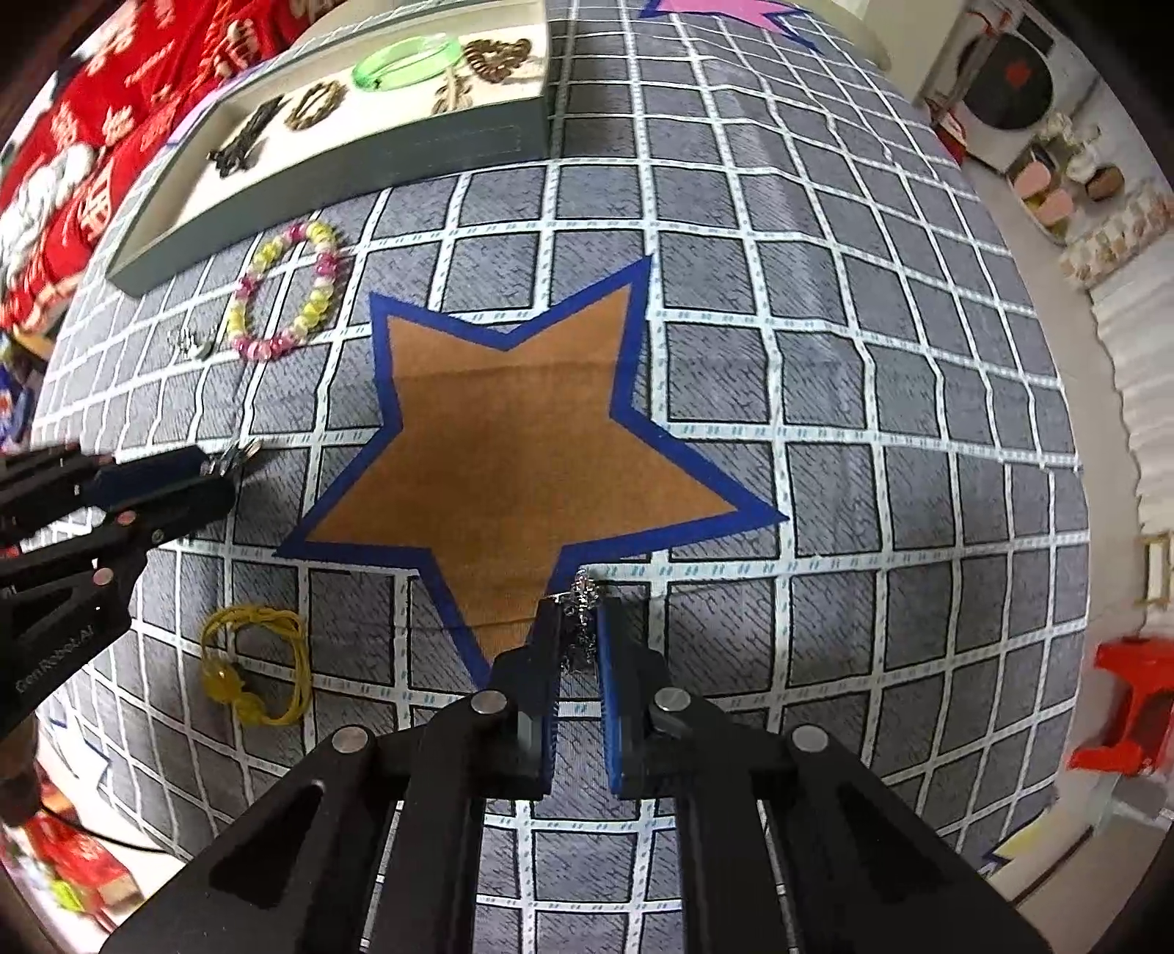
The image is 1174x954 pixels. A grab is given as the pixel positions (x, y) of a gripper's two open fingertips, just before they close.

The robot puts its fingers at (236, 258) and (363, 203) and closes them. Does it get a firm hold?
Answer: No

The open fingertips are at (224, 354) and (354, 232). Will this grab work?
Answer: Yes

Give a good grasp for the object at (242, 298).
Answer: [[222, 316], [358, 252]]

